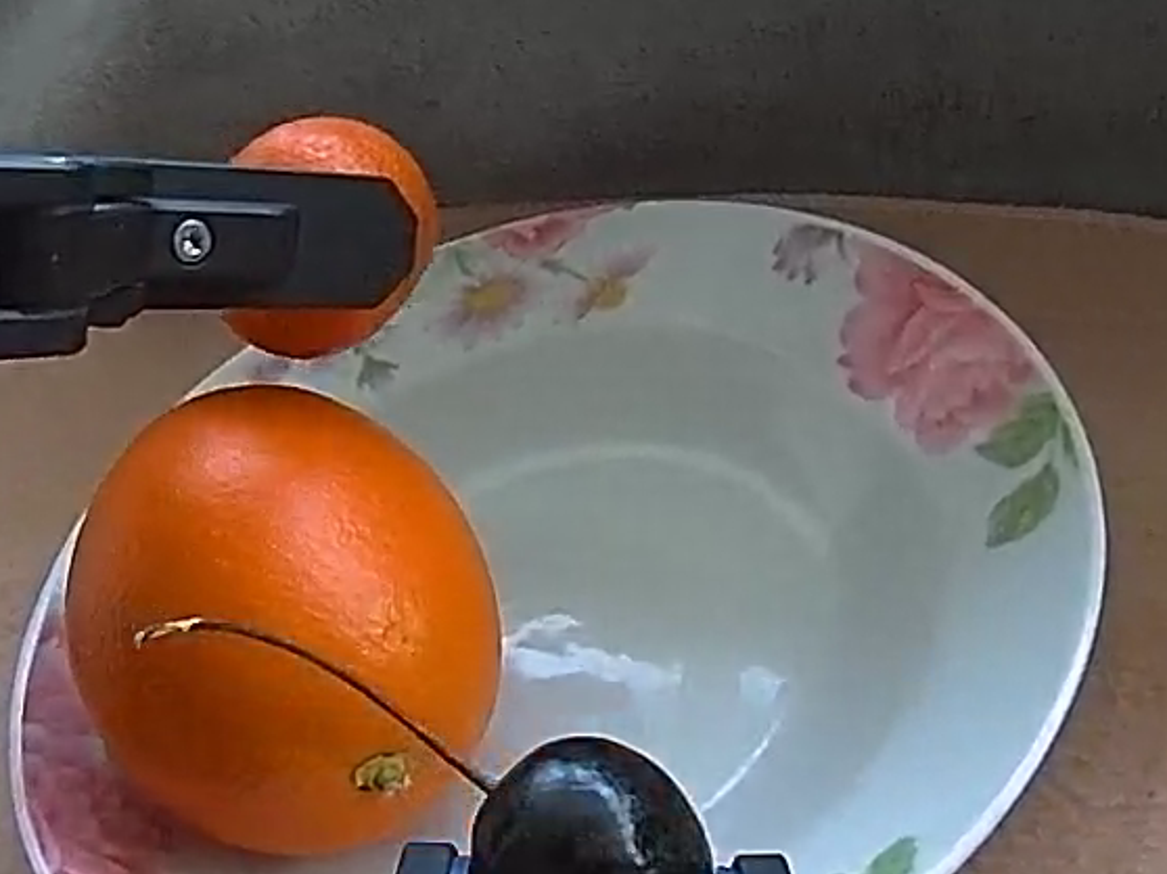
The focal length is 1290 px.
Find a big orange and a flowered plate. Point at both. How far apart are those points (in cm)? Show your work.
Big orange: pixel (270, 513), depth ≈ 17.1 cm
Flowered plate: pixel (781, 494), depth ≈ 22.2 cm
Offset in the image plane ≈ 7.7 cm
Depth offset = 22.2 - 17.1 = 5.1 cm
Total distance = √(offset in the image plane² + depth offset²) = √(7.7² + 5.1²) = 9.2 cm
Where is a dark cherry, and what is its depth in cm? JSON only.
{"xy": [595, 862], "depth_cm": 11.3}
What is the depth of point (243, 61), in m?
0.267
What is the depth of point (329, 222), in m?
0.165
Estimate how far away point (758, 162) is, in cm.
26.2
